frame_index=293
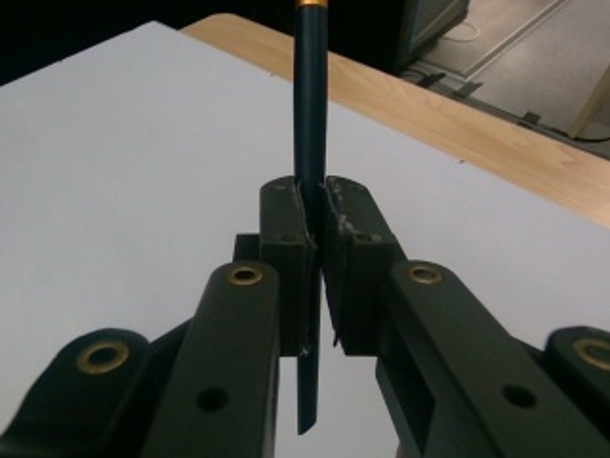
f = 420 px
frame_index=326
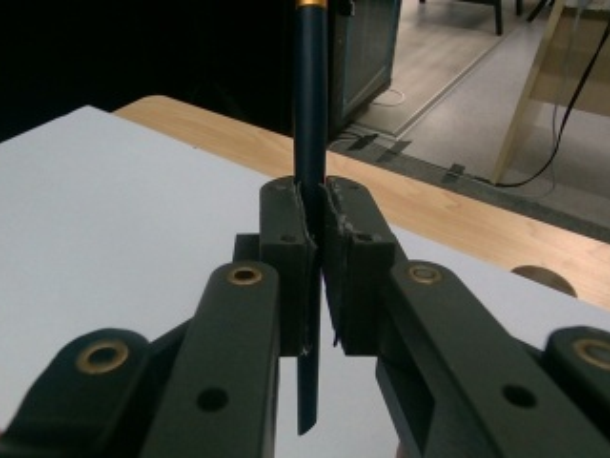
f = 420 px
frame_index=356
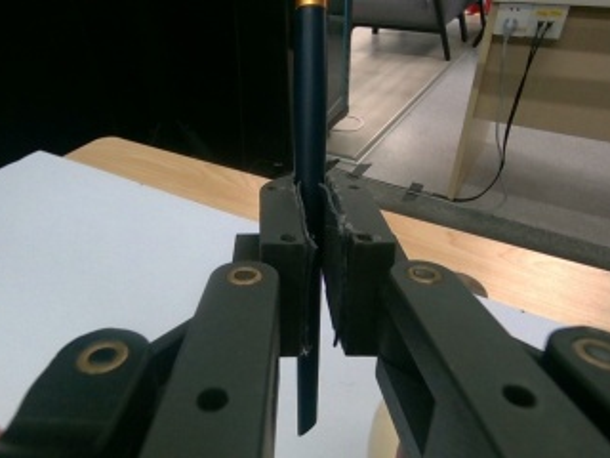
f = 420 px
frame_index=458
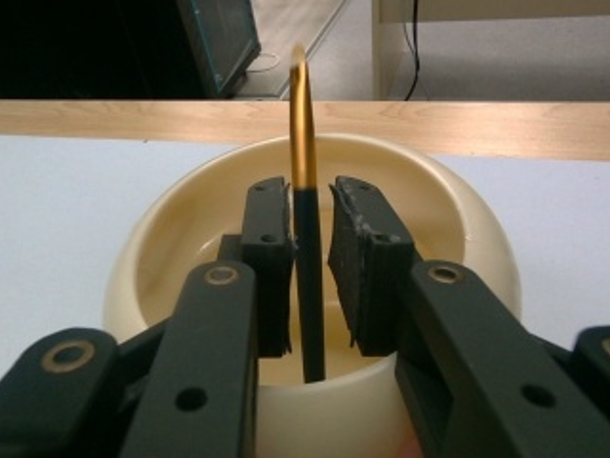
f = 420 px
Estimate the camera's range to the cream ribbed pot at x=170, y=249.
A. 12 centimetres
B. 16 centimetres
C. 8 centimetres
A
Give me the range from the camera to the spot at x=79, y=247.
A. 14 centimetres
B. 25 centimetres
B
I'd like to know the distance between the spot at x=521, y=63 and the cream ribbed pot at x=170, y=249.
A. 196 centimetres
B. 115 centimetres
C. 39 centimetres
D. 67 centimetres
A
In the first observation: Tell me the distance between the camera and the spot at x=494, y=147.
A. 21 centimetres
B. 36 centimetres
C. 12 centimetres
B
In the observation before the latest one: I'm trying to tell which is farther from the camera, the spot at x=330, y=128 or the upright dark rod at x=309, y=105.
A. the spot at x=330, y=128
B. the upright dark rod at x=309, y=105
A
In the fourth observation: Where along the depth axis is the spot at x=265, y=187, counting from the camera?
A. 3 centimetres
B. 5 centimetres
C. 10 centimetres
C
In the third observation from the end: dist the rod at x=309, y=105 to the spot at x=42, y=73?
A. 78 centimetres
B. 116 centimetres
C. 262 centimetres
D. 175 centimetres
B
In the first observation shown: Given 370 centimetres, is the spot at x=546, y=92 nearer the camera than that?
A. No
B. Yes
B
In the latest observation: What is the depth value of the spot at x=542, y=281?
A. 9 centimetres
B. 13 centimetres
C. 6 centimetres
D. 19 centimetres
D
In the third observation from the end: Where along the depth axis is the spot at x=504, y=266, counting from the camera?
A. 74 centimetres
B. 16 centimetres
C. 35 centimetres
C
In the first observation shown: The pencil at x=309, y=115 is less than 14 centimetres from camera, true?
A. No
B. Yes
B
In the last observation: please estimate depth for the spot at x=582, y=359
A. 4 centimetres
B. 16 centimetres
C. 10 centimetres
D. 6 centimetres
D
